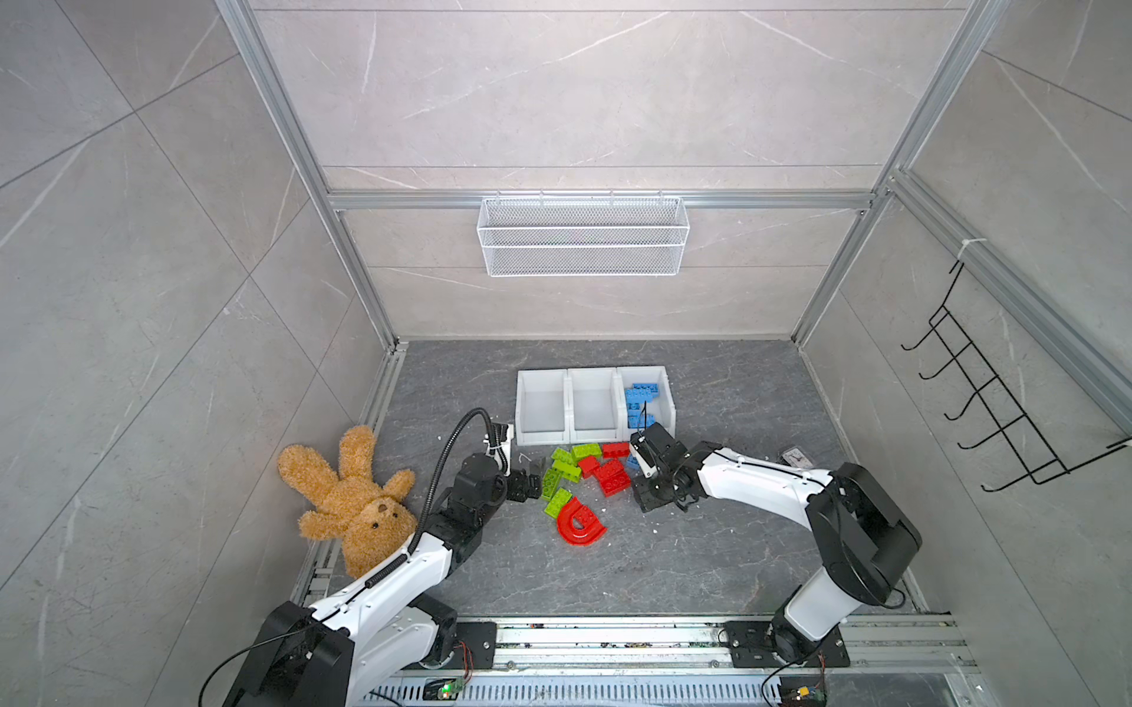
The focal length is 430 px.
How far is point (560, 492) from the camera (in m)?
0.929
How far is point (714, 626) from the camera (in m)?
0.784
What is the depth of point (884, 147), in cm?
87.6
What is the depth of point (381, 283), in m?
1.120
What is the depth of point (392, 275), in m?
1.098
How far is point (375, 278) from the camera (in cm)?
111.5
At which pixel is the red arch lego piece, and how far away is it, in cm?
(578, 524), 88.8 cm
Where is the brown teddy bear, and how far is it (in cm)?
(372, 520), 79.6 cm
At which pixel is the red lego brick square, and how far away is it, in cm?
(588, 465), 95.2 cm
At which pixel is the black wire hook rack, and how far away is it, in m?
(987, 386), 0.692 m
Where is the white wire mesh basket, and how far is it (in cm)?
(591, 225), 133.6 cm
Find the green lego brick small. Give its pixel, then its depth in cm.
(553, 508), 90.3 cm
